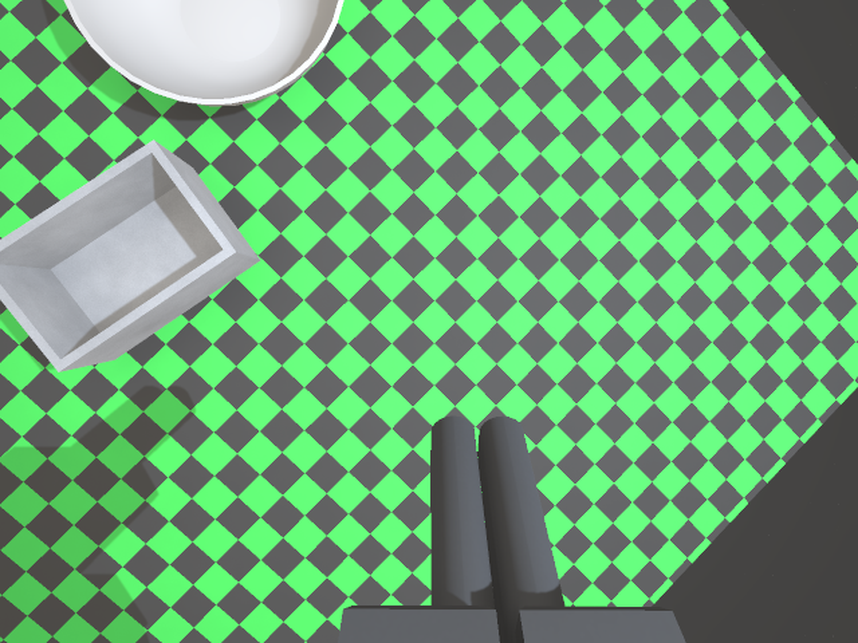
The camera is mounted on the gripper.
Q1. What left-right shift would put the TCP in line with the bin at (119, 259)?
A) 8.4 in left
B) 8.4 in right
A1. A

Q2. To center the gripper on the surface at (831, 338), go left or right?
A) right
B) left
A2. A

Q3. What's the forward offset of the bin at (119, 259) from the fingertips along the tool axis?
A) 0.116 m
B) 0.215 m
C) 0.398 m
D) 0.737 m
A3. B

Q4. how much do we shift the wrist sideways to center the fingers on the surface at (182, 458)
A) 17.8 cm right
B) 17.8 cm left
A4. B

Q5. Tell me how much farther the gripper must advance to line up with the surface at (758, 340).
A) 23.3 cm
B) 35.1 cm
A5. A

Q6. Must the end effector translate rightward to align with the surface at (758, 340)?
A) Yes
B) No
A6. A

